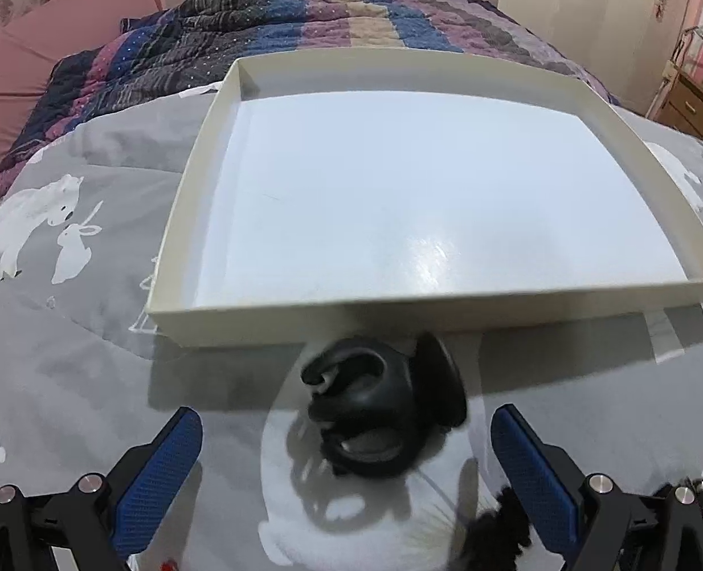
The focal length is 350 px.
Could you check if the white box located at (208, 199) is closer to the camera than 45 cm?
Yes
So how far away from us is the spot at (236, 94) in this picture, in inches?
9.6
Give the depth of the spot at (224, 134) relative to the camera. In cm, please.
21.5
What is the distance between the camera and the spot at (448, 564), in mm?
96
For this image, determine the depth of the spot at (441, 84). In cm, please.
26.7
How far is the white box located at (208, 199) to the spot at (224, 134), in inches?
2.6
